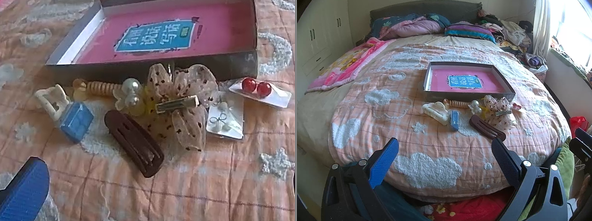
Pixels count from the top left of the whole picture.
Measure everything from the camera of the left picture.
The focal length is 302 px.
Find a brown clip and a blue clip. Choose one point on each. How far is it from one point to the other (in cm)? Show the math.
Brown clip: at (133, 141), depth ≈ 32.2 cm
Blue clip: at (76, 122), depth ≈ 34.4 cm
Offset across the image ≈ 7.4 cm
Depth offset = 34.4 - 32.2 = 2.2 cm
Straight-line distance = √(offset across the image² + depth offset²) = √(7.4² + 2.2²) = 7.7 cm
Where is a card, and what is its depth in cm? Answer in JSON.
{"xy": [255, 90], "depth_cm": 32.9}
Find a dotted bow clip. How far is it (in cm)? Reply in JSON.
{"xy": [182, 99], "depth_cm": 30.5}
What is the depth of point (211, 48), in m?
0.430
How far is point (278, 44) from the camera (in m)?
0.407
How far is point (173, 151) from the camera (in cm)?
31.5
